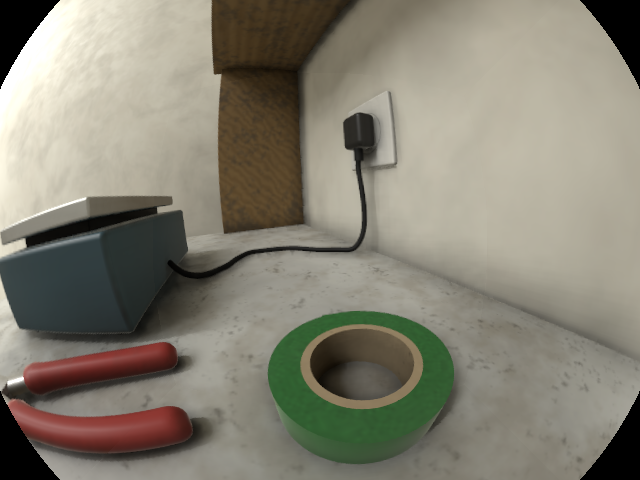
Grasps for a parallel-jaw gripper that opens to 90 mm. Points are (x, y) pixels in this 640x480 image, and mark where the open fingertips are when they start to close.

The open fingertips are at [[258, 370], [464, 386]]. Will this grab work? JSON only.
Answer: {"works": true}

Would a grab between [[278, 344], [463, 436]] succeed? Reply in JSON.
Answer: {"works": true}

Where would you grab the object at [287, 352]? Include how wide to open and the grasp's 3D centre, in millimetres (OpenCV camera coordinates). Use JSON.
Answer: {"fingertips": [[254, 368], [467, 379]], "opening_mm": 85, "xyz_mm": [15, 53, 65]}

